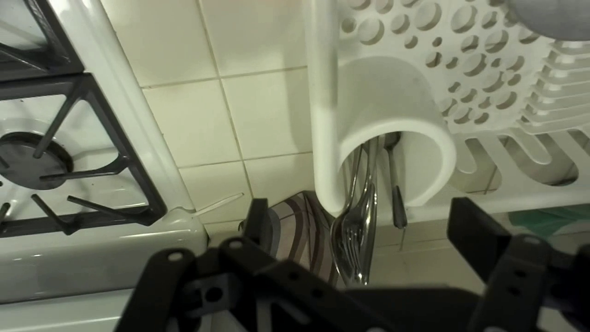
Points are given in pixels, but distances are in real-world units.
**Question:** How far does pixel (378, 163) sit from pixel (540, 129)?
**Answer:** 19.5 cm

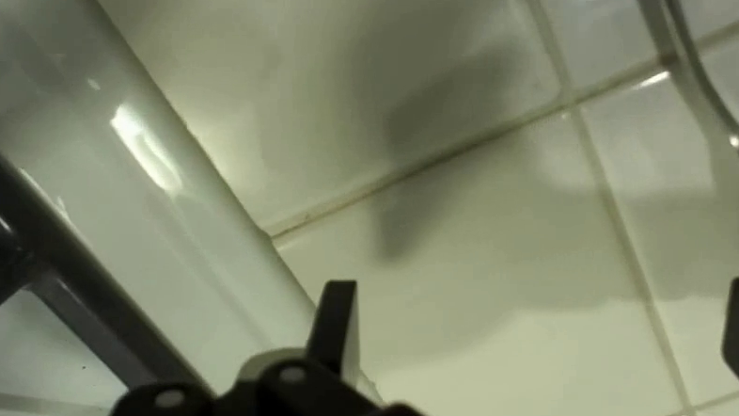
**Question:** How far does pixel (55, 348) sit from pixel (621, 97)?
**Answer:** 19.7 cm

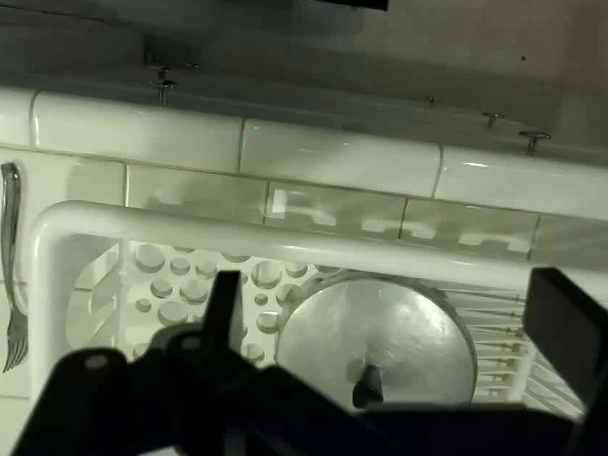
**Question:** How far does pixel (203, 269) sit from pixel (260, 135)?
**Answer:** 11.8 cm

